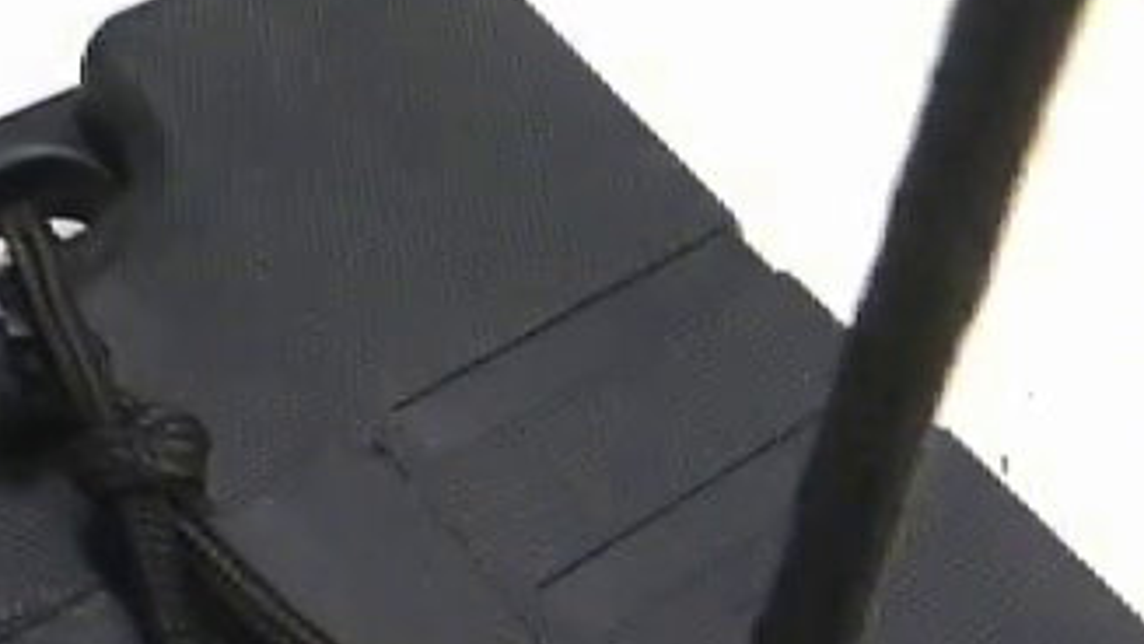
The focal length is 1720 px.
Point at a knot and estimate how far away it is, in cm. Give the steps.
Location: (155, 449)
Endpoints: (67, 455), (206, 444)
Apparent span = √((206 − 67)² + (455 − 444)²) = 139 px
True span ≈ 2.1 cm
Distance from the camera = focal length × true span ÷ apparent span = 1720 × 2.1 ÷ 139 = 26.0 cm
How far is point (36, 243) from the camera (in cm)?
27.8
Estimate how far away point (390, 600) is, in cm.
25.4
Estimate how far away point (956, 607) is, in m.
0.263
